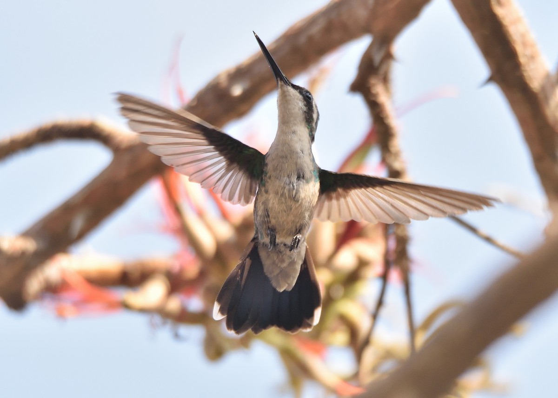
what is distance between the point at x=308, y=313 and the hummingbird at x=282, y=199

3.2 cm

What is the distance between the point at x=530, y=62 and the point at x=304, y=270, measured point to point?

It's about 8.1 cm.

How far is the point at x=308, y=313 from where the picture was taken?

Approximately 24.8 cm.

